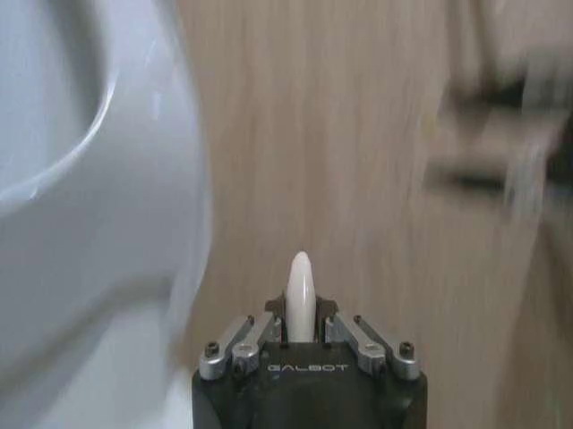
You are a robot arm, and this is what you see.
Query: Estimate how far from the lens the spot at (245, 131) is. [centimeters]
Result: About 58.6 centimeters.
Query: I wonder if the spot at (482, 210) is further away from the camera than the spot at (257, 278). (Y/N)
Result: N.
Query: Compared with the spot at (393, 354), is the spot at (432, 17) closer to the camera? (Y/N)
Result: N.
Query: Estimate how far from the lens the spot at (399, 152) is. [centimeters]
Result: About 46.4 centimeters.
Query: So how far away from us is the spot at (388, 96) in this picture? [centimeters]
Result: About 48.4 centimeters.
